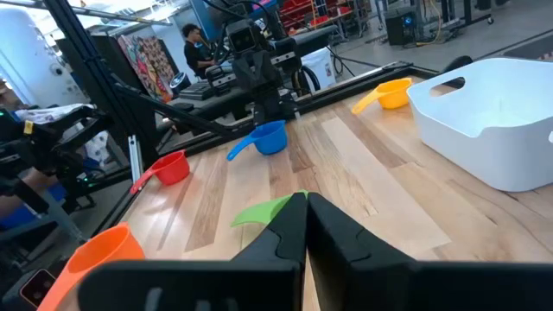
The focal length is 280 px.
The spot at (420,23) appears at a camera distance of 476 cm.
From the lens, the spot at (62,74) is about 392 cm away.
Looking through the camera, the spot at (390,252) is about 6 cm away.
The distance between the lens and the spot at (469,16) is 473 cm.
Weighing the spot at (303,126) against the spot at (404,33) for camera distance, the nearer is the spot at (303,126).
